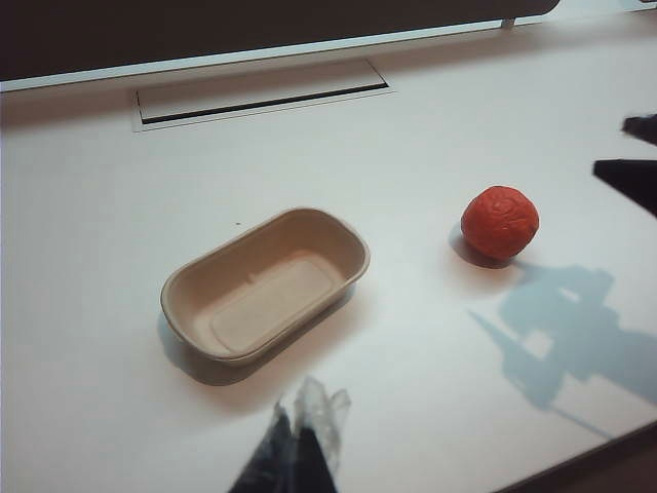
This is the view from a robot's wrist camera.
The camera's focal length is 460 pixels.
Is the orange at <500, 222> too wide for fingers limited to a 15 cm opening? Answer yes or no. no
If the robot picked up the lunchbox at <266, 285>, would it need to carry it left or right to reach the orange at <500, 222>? right
